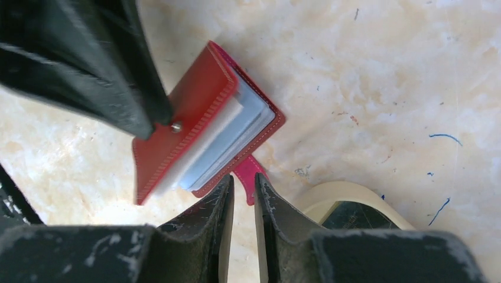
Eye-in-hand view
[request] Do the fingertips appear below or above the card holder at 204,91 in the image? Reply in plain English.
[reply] The fingertips appear below the card holder at 204,91 in the image.
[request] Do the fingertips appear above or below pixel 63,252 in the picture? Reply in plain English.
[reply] The fingertips appear above pixel 63,252 in the picture.
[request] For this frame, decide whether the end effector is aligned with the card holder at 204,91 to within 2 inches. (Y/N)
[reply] Y.
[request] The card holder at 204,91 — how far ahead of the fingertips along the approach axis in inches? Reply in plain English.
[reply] The gripper's remaining advance to be level with the card holder at 204,91 is 1.6 inches.
